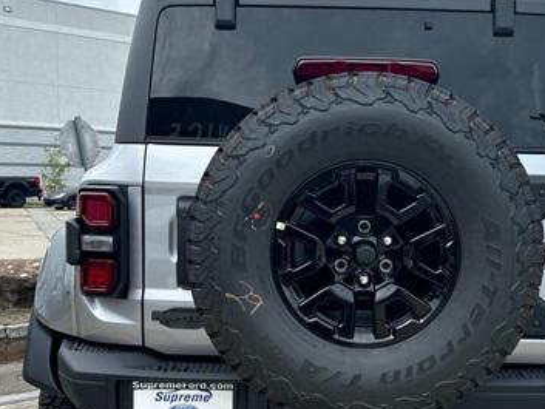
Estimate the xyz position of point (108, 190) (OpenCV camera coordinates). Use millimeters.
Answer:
(-512, -42, 2242)

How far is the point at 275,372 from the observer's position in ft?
6.10

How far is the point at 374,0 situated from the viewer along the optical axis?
93.2 inches

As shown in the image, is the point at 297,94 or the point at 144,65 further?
the point at 144,65

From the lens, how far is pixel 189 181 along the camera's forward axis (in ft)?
7.31

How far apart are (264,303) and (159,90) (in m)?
0.88

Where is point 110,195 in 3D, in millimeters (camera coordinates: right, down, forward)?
(-508, -27, 2241)

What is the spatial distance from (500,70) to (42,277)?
1811mm

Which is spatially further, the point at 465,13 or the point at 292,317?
the point at 465,13

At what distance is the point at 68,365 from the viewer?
225 centimetres

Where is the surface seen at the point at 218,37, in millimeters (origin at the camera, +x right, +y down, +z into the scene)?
(-178, -562, 2393)

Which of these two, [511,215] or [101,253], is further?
[101,253]

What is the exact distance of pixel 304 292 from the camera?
200 cm

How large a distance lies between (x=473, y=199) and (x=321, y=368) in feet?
2.03

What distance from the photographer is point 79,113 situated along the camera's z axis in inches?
1493

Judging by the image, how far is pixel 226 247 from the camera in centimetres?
189

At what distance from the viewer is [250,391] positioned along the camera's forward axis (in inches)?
83.3

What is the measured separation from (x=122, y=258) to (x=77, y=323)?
29 cm

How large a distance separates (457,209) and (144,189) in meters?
0.99

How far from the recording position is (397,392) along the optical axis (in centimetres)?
182

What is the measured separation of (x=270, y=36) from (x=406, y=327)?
1103 mm
